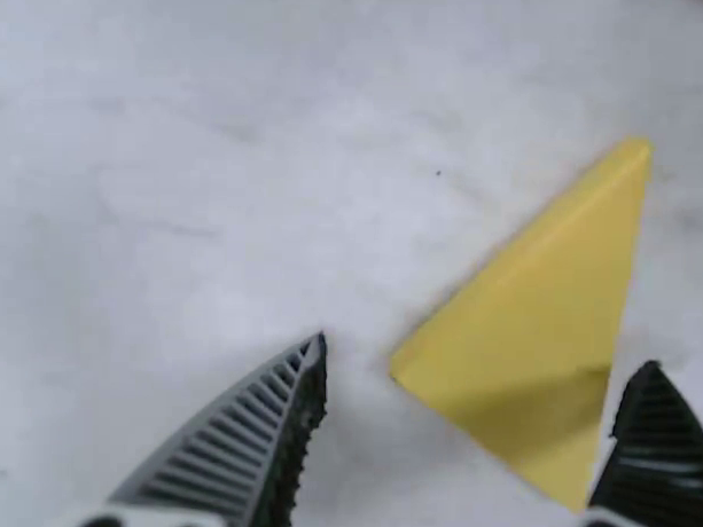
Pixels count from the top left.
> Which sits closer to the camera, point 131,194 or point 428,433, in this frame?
The nearer one is point 131,194.
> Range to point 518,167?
Roughly 11.1 cm from the viewpoint.
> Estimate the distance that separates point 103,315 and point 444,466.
They're about 10.0 cm apart.
